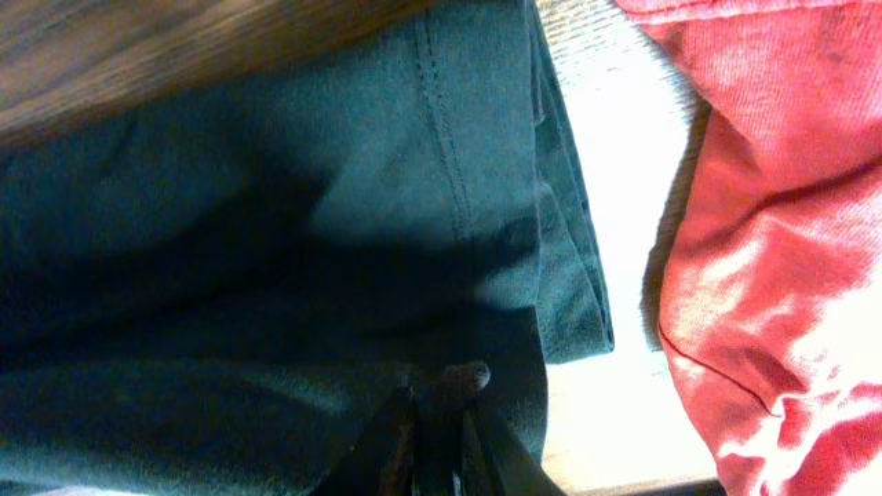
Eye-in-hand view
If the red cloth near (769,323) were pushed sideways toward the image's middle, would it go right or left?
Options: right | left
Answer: left
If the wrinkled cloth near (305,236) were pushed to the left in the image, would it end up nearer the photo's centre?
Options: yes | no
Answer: no
